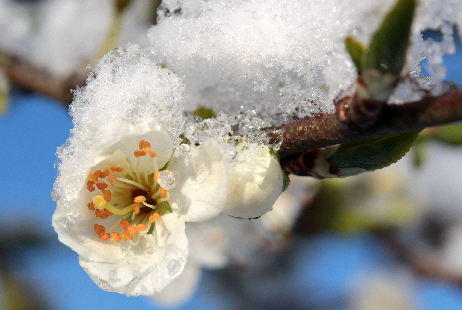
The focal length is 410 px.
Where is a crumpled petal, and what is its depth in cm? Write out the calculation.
Pixel: (142, 263)
Edge pixels: (95, 283), (187, 245)
Size in the image = sqrt((187 - 95)**2 + (283 - 245)**2) = 100 px
True size ~ 1.0 cm
Distance = focal length * true size / size in the image = 410 * 1.0 / 100 = 4.1 cm
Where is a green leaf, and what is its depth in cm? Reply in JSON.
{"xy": [374, 151], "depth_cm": 4.0}
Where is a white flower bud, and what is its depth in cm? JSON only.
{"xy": [253, 182], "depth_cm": 4.1}
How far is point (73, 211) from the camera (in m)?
0.04
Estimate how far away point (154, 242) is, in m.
0.05
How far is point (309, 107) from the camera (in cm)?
4.4
